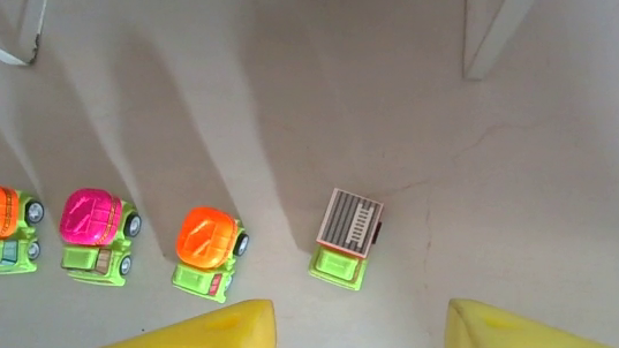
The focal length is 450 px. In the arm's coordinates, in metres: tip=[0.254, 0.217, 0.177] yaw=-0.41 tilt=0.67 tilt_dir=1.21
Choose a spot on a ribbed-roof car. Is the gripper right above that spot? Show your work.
Ribbed-roof car: pixel (348, 233)
Spot straight below the gripper: (370, 281)
Gap right in the image ≈ -0.010 m
Gap up in the image ≈ 0.025 m
Image right, in the arm's axes = (cos(yaw), sin(yaw)) = (cos(-0.41), sin(-0.41)) = (0.917, -0.399)
Image up, in the arm's axes = (-sin(yaw), cos(yaw)) = (0.399, 0.917)
Move = gap right × image right + gap up × image up = -0.010 × (0.917, -0.399) + 0.025 × (0.399, 0.917) = (0.001, 0.027) m
Target = tip + move = (0.254, 0.217) + (0.001, 0.027) = (0.255, 0.244) m
Length of the move = √(0.001² + 0.027²) = 0.027 m
Lined up (within 0.02 m)? 0.027 ≥ 0.02, so no
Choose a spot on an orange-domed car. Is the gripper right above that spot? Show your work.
Orange-domed car: pixel (5, 227)
Spot straight below the gripper: (370, 281)
Gap right in the image ≈ -0.195 m
Gap up in the image ≈ 0.027 m
Image right, in the arm's axes = (cos(yaw), sin(yaw)) = (cos(-0.41), sin(-0.41)) = (0.917, -0.399)
Image up, in the arm's axes = (-sin(yaw), cos(yaw)) = (0.399, 0.917)
Move = gap right × image right + gap up × image up = -0.195 × (0.917, -0.399) + 0.027 × (0.399, 0.917) = (-0.168, 0.103) m
Target = tip + move = (0.254, 0.217) + (-0.168, 0.103) = (0.086, 0.320) m
Length of the move = √((-0.168)² + 0.103²) = 0.197 m
Lined up (within 0.02 m)? 0.197 ≥ 0.02, so no
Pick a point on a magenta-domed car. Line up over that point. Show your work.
Magenta-domed car: pixel (97, 231)
Spot straight below the gripper: (370, 281)
Gap right in the image ≈ -0.141 m
Gap up in the image ≈ 0.025 m
Image right, in the arm's axes = (cos(yaw), sin(yaw)) = (cos(-0.41), sin(-0.41)) = (0.917, -0.399)
Image up, in the arm's axes = (-sin(yaw), cos(yaw)) = (0.399, 0.917)
Move = gap right × image right + gap up × image up = -0.141 × (0.917, -0.399) + 0.025 × (0.399, 0.917) = (-0.119, 0.079) m
Target = tip + move = (0.254, 0.217) + (-0.119, 0.079) = (0.135, 0.296) m
Length of the move = √((-0.119)² + 0.079²) = 0.143 m
Lined up already (within 0.02 m)? 0.143 ≥ 0.02, so no
